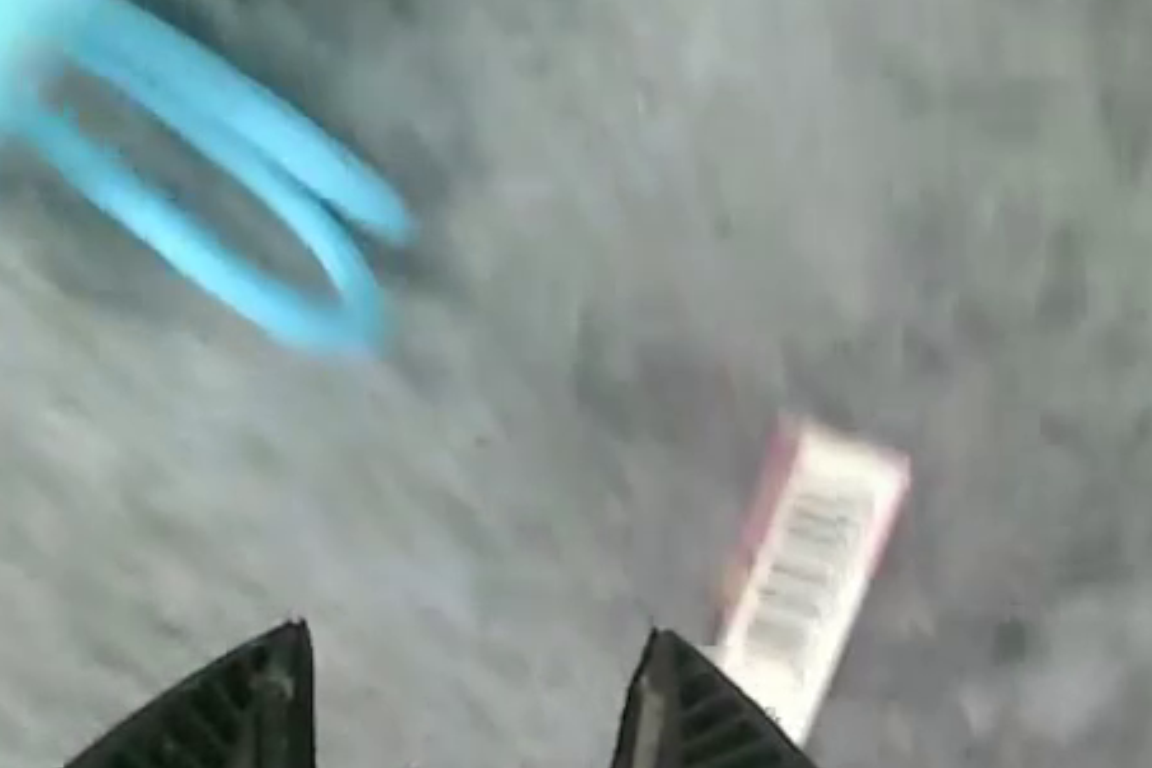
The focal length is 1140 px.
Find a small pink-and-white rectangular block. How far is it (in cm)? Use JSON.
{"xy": [809, 568], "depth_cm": 16.7}
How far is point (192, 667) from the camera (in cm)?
18.2
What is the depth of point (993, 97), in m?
0.160
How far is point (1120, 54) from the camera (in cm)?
15.8
